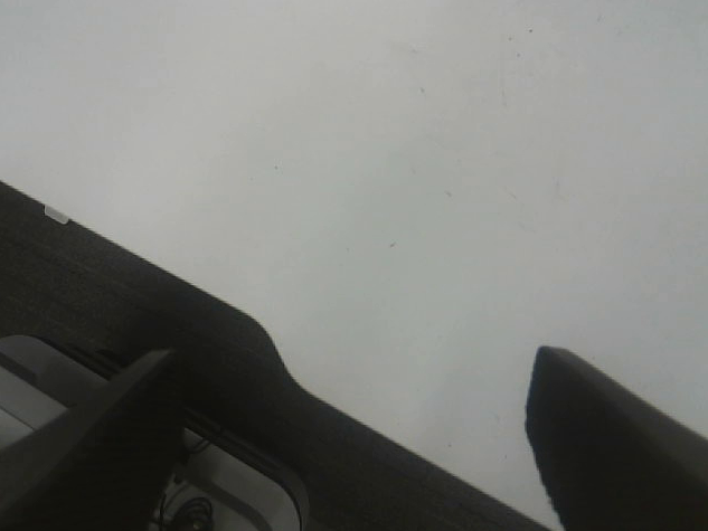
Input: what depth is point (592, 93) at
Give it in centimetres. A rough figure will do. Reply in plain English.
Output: Point (592, 93) sits 39cm from the camera.
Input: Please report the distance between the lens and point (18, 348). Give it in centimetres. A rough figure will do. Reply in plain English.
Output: The z-distance from the camera to point (18, 348) is 98cm.
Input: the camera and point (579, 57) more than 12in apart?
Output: yes
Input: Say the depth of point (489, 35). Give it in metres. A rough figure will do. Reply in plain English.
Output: The z-distance from the camera to point (489, 35) is 0.40m.
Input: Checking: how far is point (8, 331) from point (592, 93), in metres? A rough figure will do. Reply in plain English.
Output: Point (8, 331) and point (592, 93) are 1.27m apart.
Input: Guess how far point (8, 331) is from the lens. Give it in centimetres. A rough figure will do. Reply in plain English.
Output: Looking through the camera, point (8, 331) is about 123cm away.
